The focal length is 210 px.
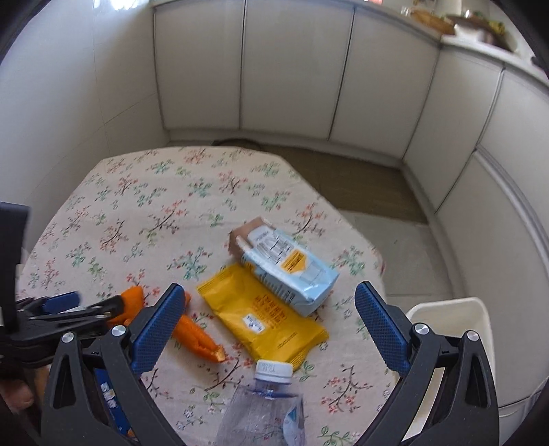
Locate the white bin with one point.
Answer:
(480, 323)

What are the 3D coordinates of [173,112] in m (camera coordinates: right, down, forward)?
(-0.459, -0.546, 0.821)

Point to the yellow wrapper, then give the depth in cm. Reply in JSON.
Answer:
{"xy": [264, 316], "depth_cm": 20.4}

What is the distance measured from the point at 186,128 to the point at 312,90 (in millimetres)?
617

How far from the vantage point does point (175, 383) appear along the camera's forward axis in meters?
0.152

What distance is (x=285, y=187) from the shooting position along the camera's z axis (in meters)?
0.345

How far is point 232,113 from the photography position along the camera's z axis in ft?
2.698

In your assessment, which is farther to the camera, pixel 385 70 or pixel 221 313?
pixel 385 70

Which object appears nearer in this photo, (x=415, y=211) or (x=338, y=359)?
(x=338, y=359)

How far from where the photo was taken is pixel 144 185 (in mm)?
316

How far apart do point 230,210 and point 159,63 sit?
2.874 ft

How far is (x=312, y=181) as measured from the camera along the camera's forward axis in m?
0.798

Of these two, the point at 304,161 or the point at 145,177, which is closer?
the point at 145,177

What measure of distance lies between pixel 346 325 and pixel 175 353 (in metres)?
0.185

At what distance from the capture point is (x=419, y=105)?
0.643m

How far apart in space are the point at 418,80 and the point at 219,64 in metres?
0.831

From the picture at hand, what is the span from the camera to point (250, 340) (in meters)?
0.181

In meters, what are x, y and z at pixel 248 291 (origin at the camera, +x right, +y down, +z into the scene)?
(-0.023, 0.068, 0.220)

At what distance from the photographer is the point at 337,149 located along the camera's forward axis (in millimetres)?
921
